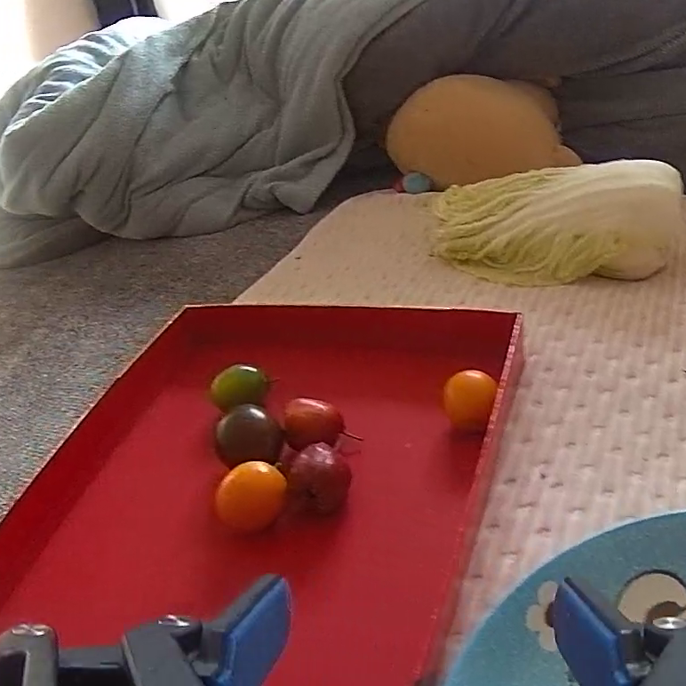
Operator: If a hand at the photo's centre retreats from the red tray at <113, 541>, does it go right or left?
Robot: Right
Operator: Does the red tray at <113, 541> appear somewhere other than right of the photo's centre?
Robot: Yes
